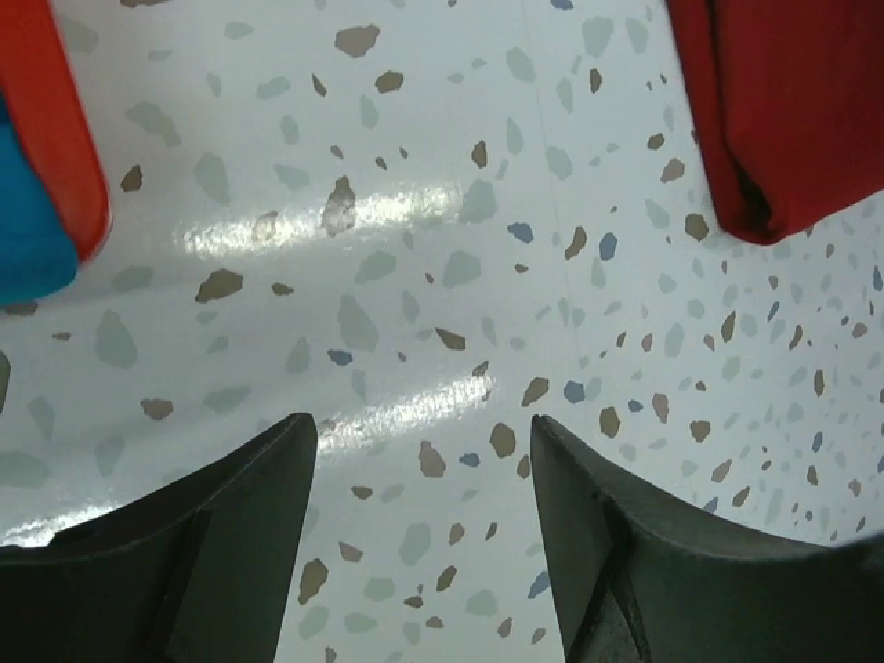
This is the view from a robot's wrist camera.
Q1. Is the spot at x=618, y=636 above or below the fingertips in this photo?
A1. below

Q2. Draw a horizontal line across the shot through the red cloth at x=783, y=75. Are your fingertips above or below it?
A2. below

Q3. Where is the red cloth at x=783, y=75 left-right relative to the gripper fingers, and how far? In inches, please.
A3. right 8.4 in

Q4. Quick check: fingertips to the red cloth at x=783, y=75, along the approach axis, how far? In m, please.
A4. 0.255 m

